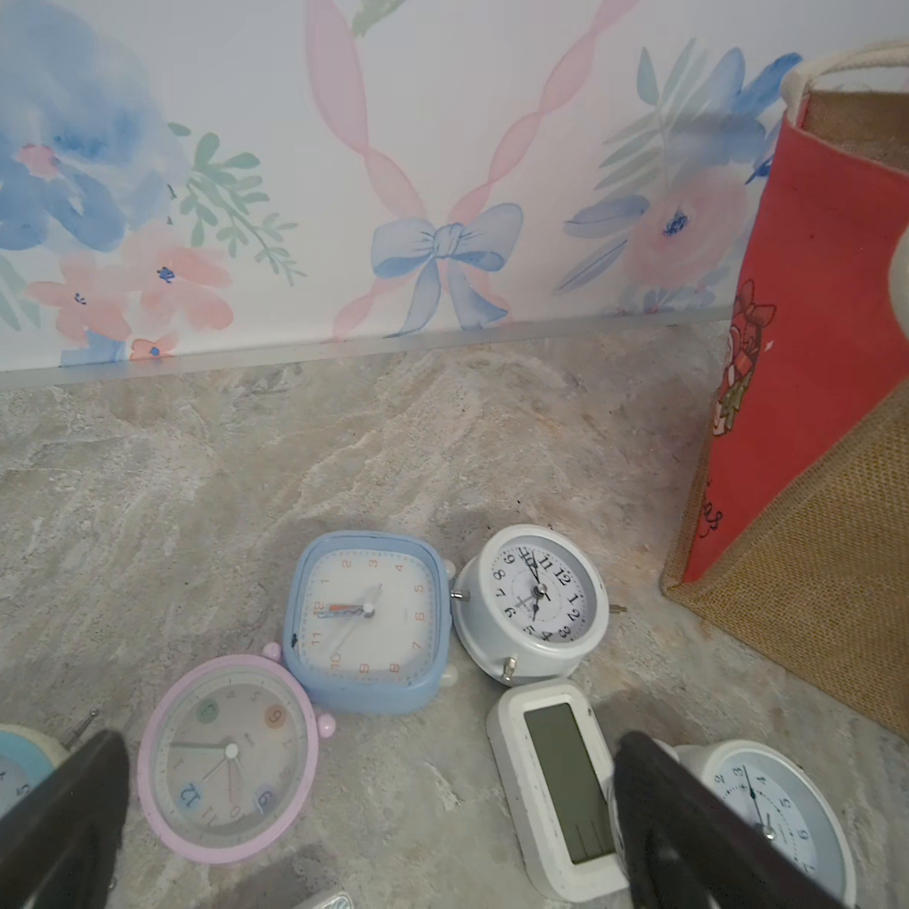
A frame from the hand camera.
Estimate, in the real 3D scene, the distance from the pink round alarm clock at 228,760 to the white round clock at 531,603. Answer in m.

0.182 m

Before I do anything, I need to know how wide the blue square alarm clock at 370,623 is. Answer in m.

0.089 m

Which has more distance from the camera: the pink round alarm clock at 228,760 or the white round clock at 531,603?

the white round clock

